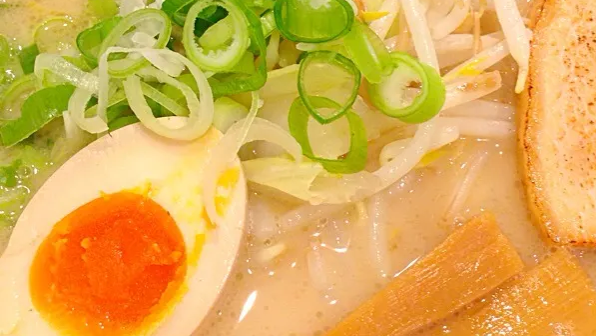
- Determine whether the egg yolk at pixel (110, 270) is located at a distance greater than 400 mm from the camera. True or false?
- False.
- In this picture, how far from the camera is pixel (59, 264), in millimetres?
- That's 189 mm.
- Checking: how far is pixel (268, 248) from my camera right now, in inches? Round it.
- It's 8 in away.
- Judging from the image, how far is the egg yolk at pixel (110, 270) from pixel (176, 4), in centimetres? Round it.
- Best guess: 6 cm.
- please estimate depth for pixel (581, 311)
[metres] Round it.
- Around 0.20 m.
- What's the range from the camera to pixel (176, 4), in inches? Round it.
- It's 8 in away.
